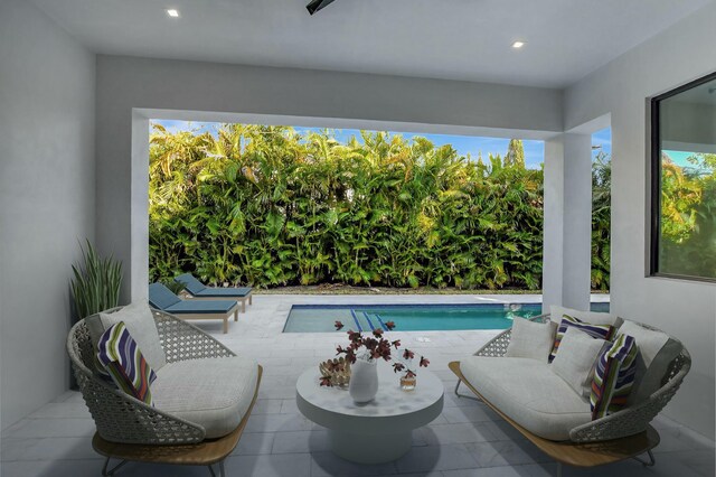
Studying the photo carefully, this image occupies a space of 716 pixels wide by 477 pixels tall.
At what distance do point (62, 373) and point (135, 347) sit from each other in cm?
186

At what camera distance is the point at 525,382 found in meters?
2.62

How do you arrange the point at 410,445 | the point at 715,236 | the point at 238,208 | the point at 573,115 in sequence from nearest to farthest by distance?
the point at 410,445 → the point at 715,236 → the point at 573,115 → the point at 238,208

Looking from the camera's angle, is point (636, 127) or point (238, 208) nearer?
point (636, 127)

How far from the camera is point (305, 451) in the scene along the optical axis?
254 centimetres

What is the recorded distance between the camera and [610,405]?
220cm

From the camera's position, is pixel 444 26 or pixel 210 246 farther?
pixel 210 246

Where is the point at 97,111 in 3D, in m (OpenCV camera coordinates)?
(-2.70, -1.32, 4.02)

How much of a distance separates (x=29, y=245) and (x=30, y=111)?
3.48ft

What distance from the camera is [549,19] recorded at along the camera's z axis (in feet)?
11.0

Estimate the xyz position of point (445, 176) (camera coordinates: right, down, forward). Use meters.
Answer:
(2.10, -1.48, 9.23)

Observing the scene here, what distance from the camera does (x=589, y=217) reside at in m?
5.17

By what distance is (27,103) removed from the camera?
3021mm

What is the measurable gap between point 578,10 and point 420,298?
633cm

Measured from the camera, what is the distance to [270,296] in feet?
28.1

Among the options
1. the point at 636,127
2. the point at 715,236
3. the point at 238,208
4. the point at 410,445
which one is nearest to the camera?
the point at 410,445

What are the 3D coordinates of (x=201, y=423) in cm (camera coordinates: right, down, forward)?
(-86, 102, 213)

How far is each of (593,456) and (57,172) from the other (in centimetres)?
445

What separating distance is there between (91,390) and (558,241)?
5234mm

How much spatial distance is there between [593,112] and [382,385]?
12.6 ft

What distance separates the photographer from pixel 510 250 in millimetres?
9445

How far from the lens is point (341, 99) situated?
14.5 feet

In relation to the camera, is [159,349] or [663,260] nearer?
[159,349]
